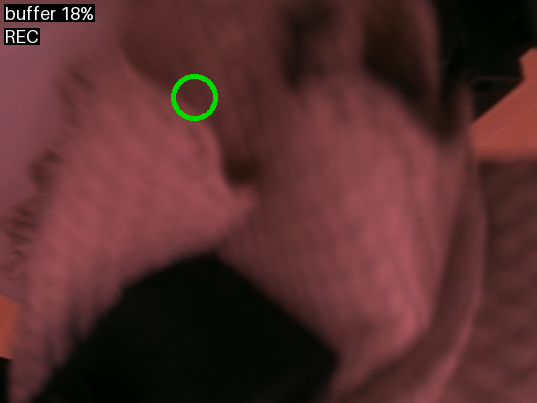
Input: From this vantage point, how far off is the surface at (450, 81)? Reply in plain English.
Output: 70mm from the camera.
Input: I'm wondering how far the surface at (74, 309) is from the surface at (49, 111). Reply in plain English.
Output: The distance is about 27mm.
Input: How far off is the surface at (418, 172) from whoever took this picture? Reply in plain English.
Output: Depth: 44mm.
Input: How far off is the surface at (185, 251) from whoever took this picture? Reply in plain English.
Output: That's 47mm.
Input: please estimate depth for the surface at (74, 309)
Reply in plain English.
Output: About 45mm from the camera.
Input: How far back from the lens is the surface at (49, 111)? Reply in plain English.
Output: The depth is 56mm.
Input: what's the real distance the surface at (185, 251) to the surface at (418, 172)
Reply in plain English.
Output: Roughly 24mm.
